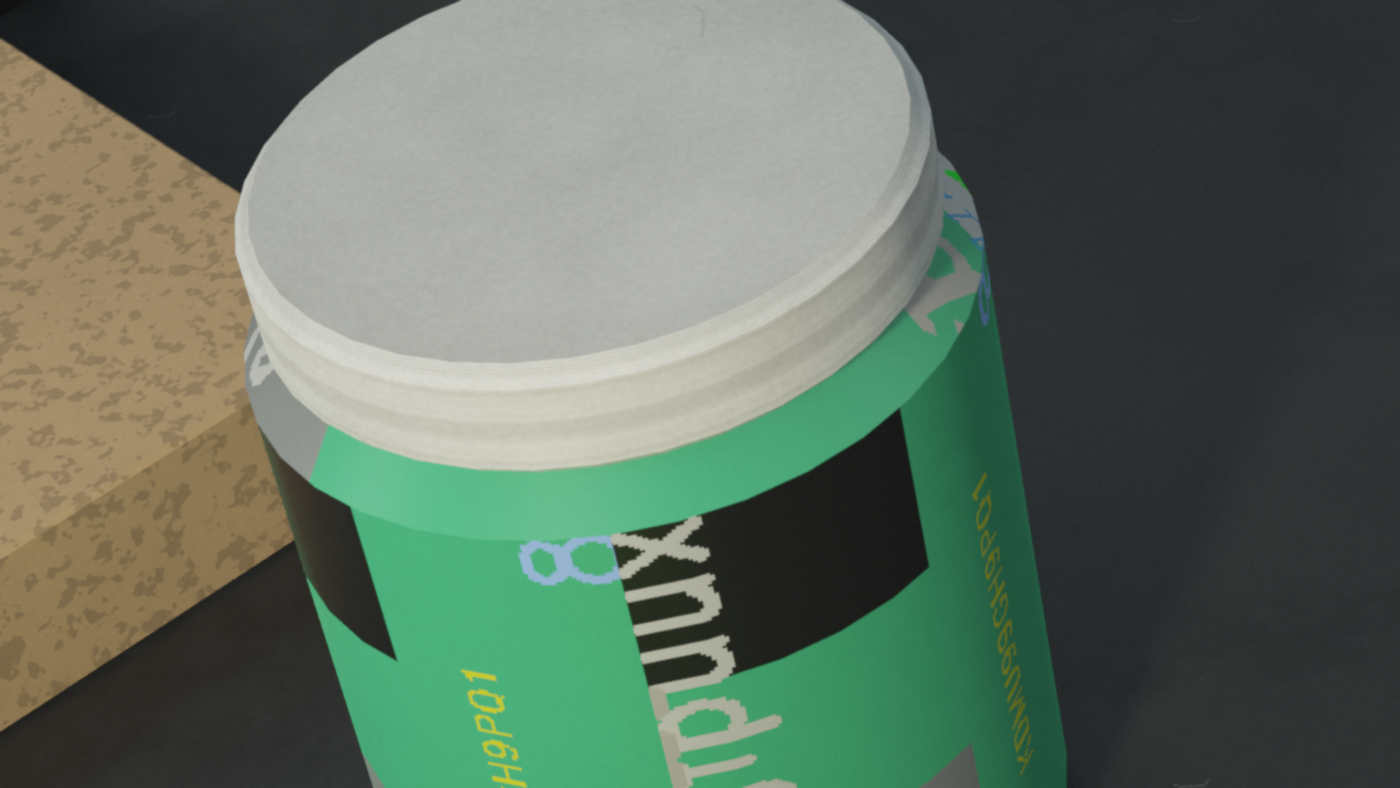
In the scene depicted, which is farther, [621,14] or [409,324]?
[621,14]

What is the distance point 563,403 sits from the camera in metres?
0.405

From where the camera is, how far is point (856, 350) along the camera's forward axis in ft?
1.366

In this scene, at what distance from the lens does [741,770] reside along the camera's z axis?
17.10 inches

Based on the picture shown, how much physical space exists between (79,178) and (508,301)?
0.651ft

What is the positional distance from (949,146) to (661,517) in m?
0.209

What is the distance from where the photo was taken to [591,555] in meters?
0.413

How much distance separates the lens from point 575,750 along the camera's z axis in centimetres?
43.3

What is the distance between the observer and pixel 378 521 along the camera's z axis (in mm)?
421

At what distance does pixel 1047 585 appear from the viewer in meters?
0.526

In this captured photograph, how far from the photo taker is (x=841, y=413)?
41.7cm

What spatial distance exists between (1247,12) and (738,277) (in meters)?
0.236

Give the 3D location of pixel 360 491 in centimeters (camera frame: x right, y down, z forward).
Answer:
(-3.7, 1.1, 42.2)

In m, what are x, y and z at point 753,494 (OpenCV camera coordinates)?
(0.006, 0.011, 0.412)

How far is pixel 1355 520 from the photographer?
52.6 cm

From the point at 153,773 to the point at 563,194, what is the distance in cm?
13.9

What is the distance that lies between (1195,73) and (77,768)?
20.9 centimetres

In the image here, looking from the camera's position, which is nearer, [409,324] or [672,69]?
[409,324]

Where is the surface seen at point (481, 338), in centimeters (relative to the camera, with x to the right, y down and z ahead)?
(-2.3, -0.6, 40.9)

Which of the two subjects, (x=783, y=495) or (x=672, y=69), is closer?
(x=783, y=495)

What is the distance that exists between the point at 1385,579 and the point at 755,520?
133 mm
